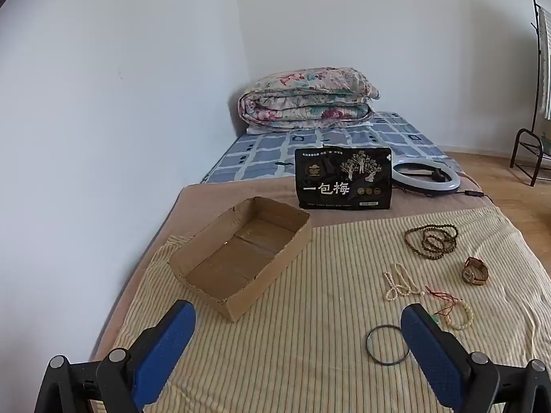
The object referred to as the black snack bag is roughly 0.232 metres long.
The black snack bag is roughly 0.152 metres across.
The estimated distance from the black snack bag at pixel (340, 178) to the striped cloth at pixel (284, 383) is 0.462 metres.
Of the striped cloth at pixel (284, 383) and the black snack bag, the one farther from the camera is the black snack bag.
